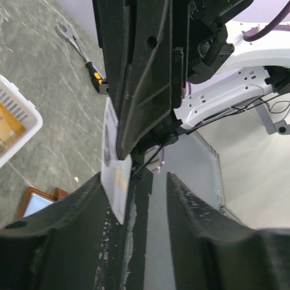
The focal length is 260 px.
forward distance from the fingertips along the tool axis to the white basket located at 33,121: 207 mm
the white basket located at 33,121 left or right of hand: left
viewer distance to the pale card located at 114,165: 167 mm
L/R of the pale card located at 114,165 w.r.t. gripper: left
